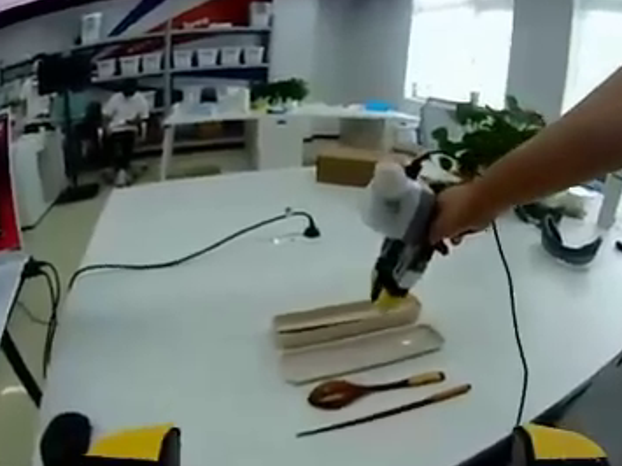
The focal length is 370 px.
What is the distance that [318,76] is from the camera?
5.83 meters

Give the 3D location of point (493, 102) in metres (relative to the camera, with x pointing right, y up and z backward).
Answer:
(1.711, 1.302, -3.129)

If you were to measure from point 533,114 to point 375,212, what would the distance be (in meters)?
0.91

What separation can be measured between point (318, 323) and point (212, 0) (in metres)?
6.12

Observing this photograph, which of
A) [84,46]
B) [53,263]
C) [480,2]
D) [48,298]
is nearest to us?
[48,298]

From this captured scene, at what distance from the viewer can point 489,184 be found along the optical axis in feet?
1.19

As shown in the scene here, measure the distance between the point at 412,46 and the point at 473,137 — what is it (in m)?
3.91

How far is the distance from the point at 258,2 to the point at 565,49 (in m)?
4.65

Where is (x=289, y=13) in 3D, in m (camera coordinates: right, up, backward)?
(-0.447, 3.557, -5.275)

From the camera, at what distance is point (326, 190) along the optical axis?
117.1 centimetres

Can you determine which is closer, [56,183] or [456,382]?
[456,382]

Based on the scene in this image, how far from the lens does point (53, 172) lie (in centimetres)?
352.2

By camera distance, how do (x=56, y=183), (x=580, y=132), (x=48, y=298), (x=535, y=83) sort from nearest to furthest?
1. (x=580, y=132)
2. (x=48, y=298)
3. (x=535, y=83)
4. (x=56, y=183)

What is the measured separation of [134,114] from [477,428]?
16.225 feet

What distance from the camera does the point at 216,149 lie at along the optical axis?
5.08 metres

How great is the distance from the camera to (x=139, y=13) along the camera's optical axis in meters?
4.75

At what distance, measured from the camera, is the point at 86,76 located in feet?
11.40

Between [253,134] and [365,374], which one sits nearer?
[365,374]

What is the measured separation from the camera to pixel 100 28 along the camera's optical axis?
15.190ft

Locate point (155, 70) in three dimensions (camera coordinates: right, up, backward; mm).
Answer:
(-2451, 2491, -4986)

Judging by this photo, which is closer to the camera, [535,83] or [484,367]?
[484,367]

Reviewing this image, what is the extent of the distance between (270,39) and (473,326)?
585.6cm

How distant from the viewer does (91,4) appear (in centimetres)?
441.8
